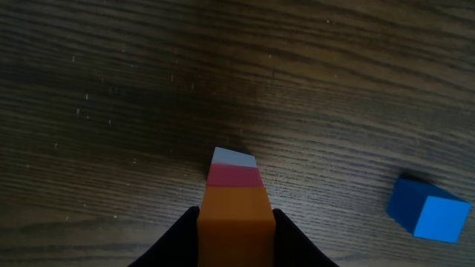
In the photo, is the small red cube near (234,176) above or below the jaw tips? In the photo, the small red cube near (234,176) is above the jaw tips.
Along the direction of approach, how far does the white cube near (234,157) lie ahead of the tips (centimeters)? The white cube near (234,157): 5.2 centimeters.
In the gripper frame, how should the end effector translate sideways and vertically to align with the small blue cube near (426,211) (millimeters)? It's 108 millimeters right and 25 millimeters down in the gripper's frame.
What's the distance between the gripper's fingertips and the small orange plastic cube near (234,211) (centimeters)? The gap is 1.7 centimeters.
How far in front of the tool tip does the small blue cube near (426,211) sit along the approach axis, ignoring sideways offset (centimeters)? Approximately 3.8 centimeters.
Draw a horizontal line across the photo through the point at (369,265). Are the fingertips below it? No.
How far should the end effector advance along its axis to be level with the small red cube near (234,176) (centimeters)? Roughly 2.3 centimeters ahead of the tips.
